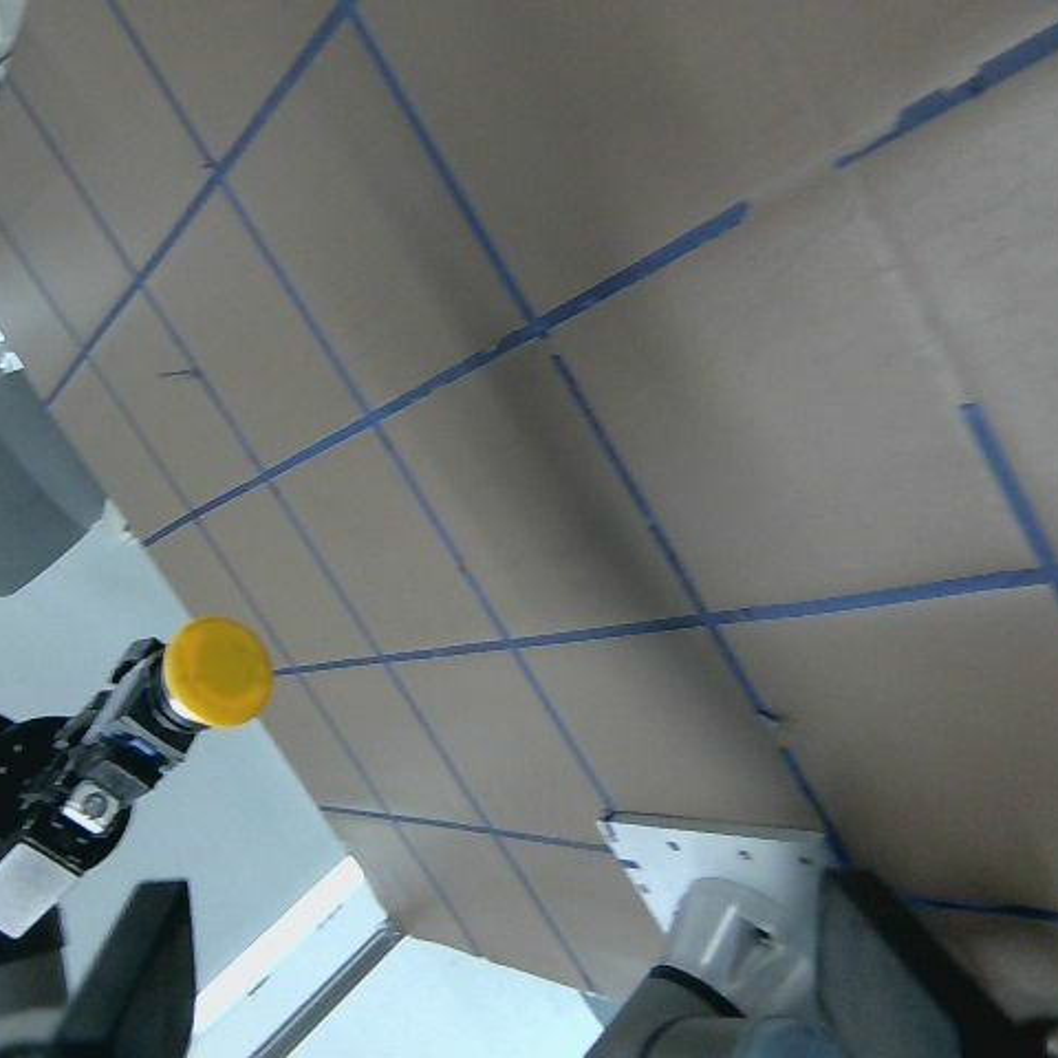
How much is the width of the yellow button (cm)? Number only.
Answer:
4.9
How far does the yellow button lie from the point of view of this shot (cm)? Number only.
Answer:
47.0
